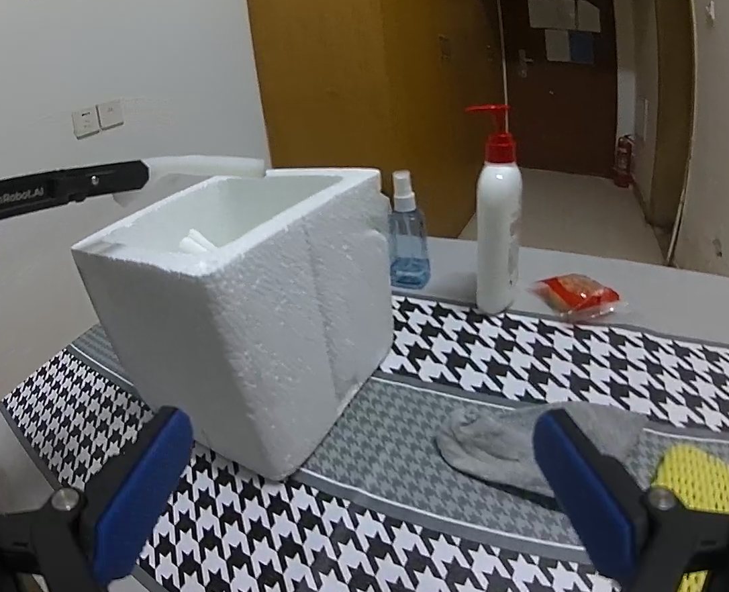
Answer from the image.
Query: In this image, which is closer: the spot at (211, 549) or the spot at (427, 190)? Reply in plain English.
Result: Pretty sure it's the spot at (211, 549).
Query: At what distance from the camera does the spot at (496, 25) appear (cm)? A rough figure will do. Reply in plain English.
Result: Close to 281 centimeters.
Query: How much further away from here is the spot at (33, 369) than the spot at (114, 425) (cm)? A rough figure will do. Reply in plain English.
Result: About 58 centimeters further away.
Query: Compute the depth of the spot at (322, 282) in camera coordinates. Report lengths in cm. A rough figure will do. Reply in plain English.
Result: Close to 25 centimeters.
Query: Give an estimate of the distance between the spot at (496, 25) and the spot at (322, 282). Report lengths in cm. A rough figure will do. Reply in plain English.
Result: Somewhere around 361 centimeters.
Query: What's the z-distance of the spot at (243, 504) from the camera (cm)? A rough figure will do. Reply in plain English.
Result: Maybe 24 centimeters.
